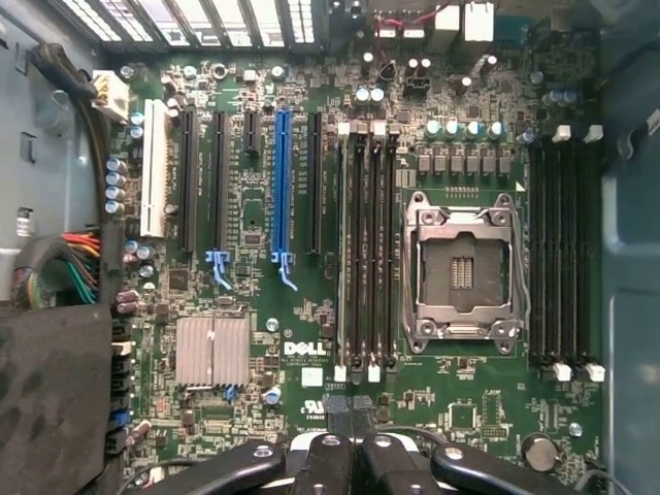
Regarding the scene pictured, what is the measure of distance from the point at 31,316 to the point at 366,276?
6.92 inches

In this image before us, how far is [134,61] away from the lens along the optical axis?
268 millimetres

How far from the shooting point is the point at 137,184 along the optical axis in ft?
0.868

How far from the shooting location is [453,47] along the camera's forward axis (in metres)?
0.256

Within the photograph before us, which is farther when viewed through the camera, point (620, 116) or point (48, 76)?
point (620, 116)

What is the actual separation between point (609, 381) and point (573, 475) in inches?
2.57

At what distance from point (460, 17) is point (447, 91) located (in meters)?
0.043

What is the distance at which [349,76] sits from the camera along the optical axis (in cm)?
26.7

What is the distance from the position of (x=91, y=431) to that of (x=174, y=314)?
0.078 metres

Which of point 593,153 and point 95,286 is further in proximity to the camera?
point 593,153

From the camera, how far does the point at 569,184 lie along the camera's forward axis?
260 mm

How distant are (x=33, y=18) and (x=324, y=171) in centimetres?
17.4

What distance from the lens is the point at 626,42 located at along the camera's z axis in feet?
0.783

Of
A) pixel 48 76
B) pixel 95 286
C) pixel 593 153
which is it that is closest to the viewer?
pixel 48 76

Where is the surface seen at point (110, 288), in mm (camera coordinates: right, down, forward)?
(-134, 22, 248)

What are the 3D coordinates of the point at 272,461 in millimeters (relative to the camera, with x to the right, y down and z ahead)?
(-12, 43, 84)

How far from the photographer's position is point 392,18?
0.824 feet

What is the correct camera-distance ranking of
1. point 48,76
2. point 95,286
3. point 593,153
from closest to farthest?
point 48,76 → point 95,286 → point 593,153

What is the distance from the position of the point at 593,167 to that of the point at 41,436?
34.2 centimetres

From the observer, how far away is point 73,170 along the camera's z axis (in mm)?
243

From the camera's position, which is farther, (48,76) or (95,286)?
(95,286)

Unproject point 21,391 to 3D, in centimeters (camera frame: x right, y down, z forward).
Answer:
(-13.0, 5.9, 16.9)

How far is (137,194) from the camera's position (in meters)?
0.264
